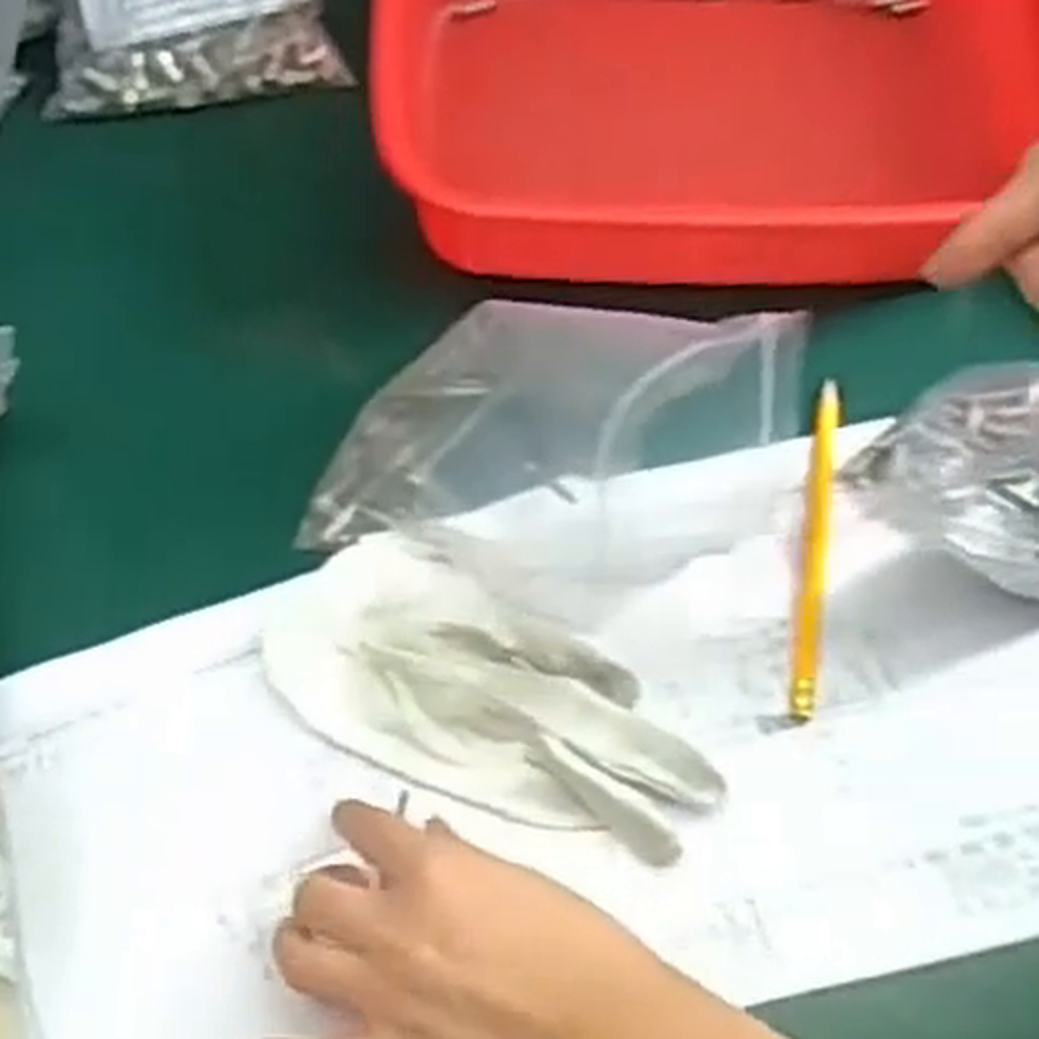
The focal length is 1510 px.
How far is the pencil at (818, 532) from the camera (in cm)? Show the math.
Edges: (829, 382), (799, 722)
Real size across the view ~ 13.7 cm
Apparent size = sqrt((829 - 799)**2 + (722 - 382)**2) = 341 px
Depth = focal length * real size / apparent size = 1510 * 13.7 / 341 = 60.7 cm
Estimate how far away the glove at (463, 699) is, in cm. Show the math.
Edges: (286, 599), (679, 853)
Real size across the view ~ 17.6 cm
Apparent size = sqrt((679 - 286)**2 + (853 - 599)**2) = 468 px
Depth = focal length * real size / apparent size = 1510 * 17.6 / 468 = 56.8 cm
